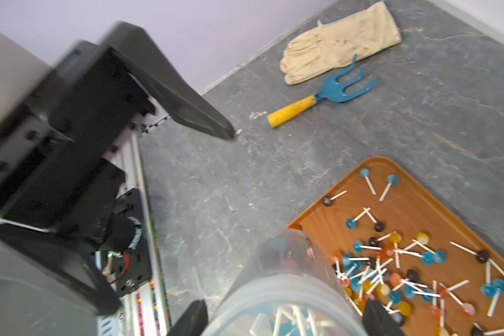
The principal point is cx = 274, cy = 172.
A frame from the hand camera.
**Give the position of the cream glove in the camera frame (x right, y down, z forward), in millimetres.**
(91, -233, 578)

